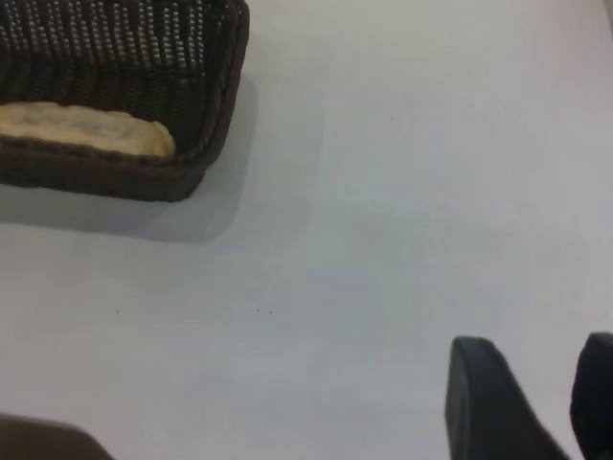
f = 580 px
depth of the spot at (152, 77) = 55.9 centimeters
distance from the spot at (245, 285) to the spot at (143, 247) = 9.1 centimeters
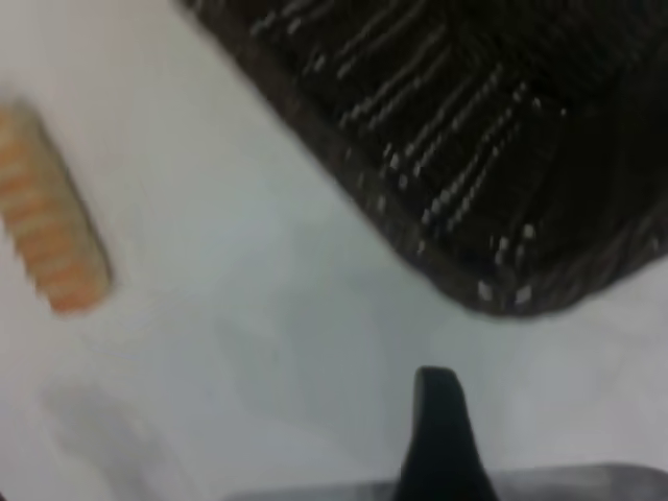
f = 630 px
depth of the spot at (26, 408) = 65.2 centimeters
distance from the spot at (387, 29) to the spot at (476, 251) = 9.7 centimeters
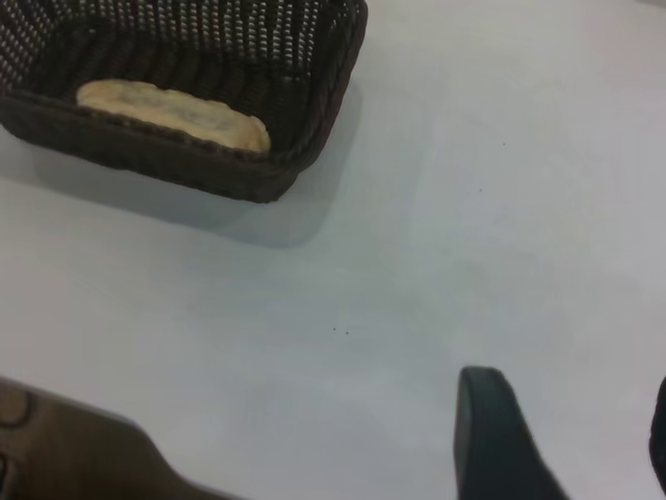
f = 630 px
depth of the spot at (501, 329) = 46.8 centimeters
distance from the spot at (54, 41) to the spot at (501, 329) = 44.9 centimeters
